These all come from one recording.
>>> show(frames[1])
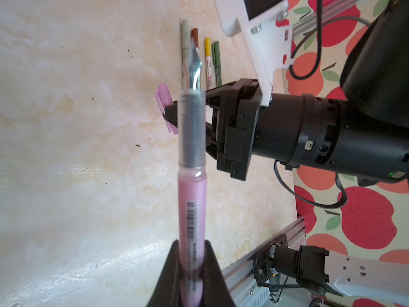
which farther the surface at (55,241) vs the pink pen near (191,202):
surface at (55,241)
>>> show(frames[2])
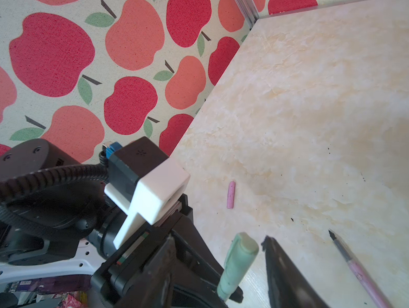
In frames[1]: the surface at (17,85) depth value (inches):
6.3
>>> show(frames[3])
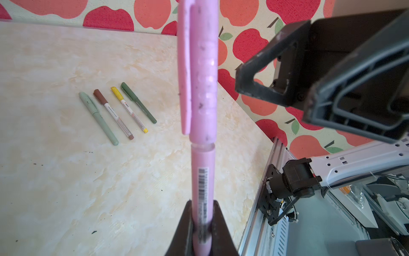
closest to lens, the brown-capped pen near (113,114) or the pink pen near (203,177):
pink pen
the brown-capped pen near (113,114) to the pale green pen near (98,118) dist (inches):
1.2
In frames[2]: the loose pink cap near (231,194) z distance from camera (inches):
15.8
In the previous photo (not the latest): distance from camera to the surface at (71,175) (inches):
4.6
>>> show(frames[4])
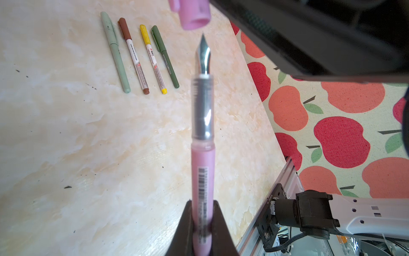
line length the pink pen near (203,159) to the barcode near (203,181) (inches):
0.4
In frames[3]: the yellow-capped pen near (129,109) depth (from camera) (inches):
14.1
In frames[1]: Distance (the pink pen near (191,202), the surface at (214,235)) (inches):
12.5
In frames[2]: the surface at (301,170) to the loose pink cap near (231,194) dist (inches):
6.3
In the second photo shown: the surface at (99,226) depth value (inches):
7.5
